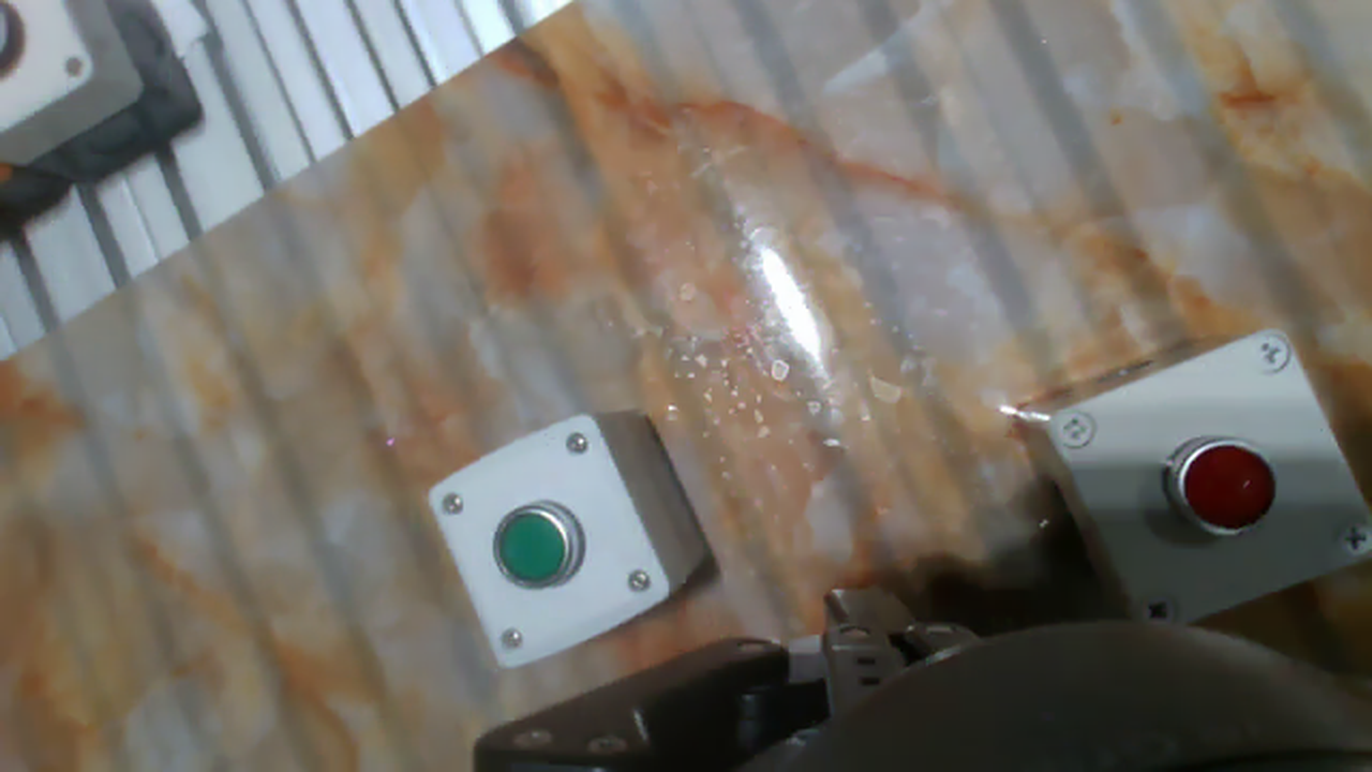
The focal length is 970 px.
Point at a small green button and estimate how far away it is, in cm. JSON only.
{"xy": [537, 535], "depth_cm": 33.3}
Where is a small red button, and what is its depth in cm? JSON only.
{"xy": [1227, 472], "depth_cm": 28.1}
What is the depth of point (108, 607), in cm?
46.1
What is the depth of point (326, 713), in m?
0.440
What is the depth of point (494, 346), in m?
0.426
